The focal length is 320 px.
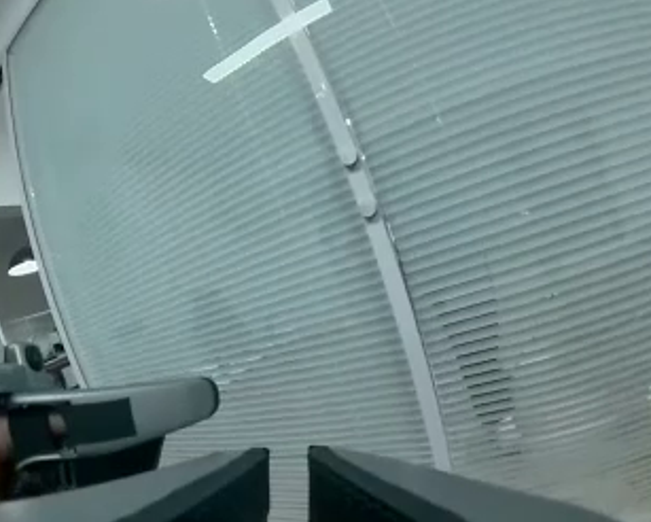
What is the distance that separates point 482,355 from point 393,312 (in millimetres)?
191

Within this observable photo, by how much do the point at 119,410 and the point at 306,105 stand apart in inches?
25.50

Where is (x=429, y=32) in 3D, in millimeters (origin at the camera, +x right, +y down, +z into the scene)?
(204, -430, 544)

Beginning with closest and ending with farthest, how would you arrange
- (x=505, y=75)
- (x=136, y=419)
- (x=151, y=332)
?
(x=136, y=419)
(x=505, y=75)
(x=151, y=332)

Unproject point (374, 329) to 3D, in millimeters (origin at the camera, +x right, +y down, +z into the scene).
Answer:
(102, 140, 650)

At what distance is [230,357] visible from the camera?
749mm

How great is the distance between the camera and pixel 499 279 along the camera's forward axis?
22.04 inches

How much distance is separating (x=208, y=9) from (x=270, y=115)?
35.0 cm

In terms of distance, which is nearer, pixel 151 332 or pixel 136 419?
pixel 136 419

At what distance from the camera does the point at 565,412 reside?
53.6 centimetres

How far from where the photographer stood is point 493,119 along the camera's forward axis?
53.6 cm

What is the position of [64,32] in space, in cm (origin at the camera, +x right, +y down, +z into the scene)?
(-87.6, -84.5, 79.4)

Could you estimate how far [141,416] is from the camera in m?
0.13

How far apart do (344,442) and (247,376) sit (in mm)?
288

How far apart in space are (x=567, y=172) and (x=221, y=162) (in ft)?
2.27

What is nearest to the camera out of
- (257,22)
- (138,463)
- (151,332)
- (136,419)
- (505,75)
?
(136,419)

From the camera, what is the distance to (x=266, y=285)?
703 millimetres

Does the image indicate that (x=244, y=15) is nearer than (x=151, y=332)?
Yes

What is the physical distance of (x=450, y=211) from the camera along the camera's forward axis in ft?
1.88

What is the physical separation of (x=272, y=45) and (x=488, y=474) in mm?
1041

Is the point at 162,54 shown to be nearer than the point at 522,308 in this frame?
No

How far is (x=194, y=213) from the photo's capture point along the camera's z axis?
2.397 ft

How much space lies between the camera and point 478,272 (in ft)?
1.87
